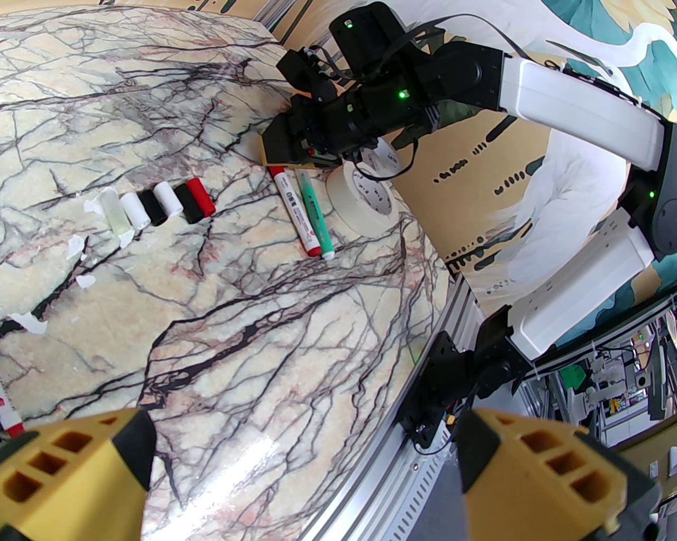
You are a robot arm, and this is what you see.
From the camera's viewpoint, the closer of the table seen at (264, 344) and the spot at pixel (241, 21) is the table seen at (264, 344).
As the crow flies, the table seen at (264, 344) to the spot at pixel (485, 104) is 28.5 centimeters.
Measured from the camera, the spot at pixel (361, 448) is 31.7 centimeters away.
